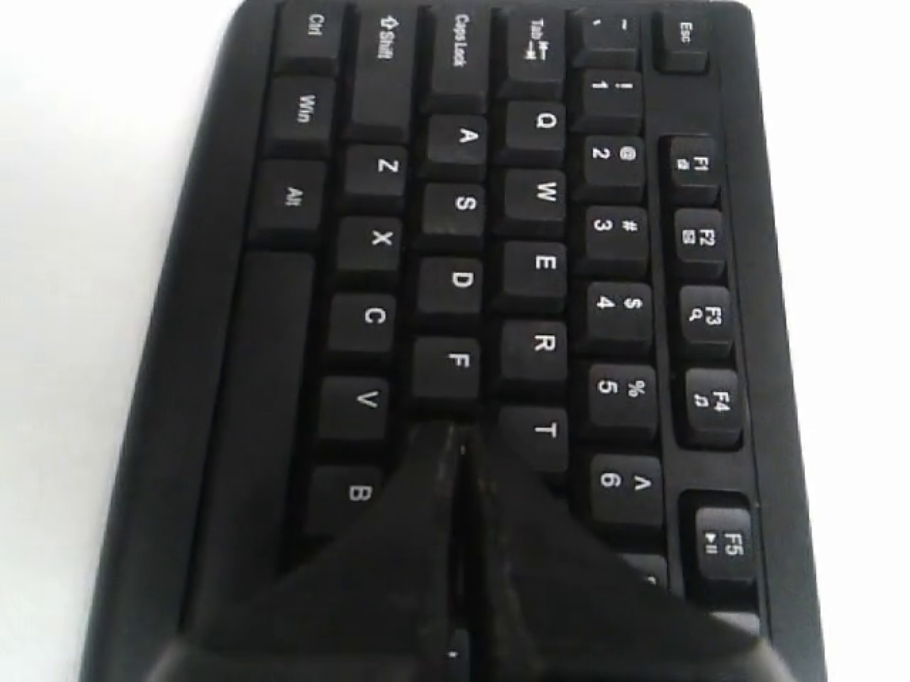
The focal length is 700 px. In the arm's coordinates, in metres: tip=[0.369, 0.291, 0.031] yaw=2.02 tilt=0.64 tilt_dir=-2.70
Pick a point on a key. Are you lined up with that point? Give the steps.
Key: at (286, 219)
Spot straight below the gripper: (457, 509)
Error right in the picture ≈ -0.040 m
Error up in the picture ≈ 0.064 m
Picture right, in the arm's axes = (cos(yaw), sin(yaw)) = (cos(2.02), sin(2.02)) = (-0.434, 0.901)
Picture up, in the arm's axes = (-sin(yaw), cos(yaw)) = (-0.901, -0.434)
Move = error right * picture right + error up * picture up = -0.040 * (-0.434, 0.901) + 0.064 * (-0.901, -0.434) = (-0.040, -0.064) m
New position = tip + move = (0.369, 0.291) + (-0.040, -0.064) = (0.329, 0.227) m
Distance to move = sqrt((-0.040)^2 + (-0.064)^2) = 0.075 m
Lined up (within 0.02 m)? 0.075 >= 0.02, so no
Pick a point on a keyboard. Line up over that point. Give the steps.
Keyboard: at (465, 212)
Spot straight below the gripper: (457, 509)
Error right in the picture ≈ 0.002 m
Error up in the picture ≈ 0.066 m
Picture right, in the arm's axes = (cos(yaw), sin(yaw)) = (cos(2.02), sin(2.02)) = (-0.434, 0.901)
Picture up, in the arm's axes = (-sin(yaw), cos(yaw)) = (-0.901, -0.434)
Move = error right * picture right + error up * picture up = 0.002 * (-0.434, 0.901) + 0.066 * (-0.901, -0.434) = (-0.060, -0.027) m
New position = tip + move = (0.369, 0.291) + (-0.060, -0.027) = (0.309, 0.264) m
Distance to move = sqrt((-0.060)^2 + (-0.027)^2) = 0.066 m
Lined up already (within 0.02 m)? 0.066 >= 0.02, so no
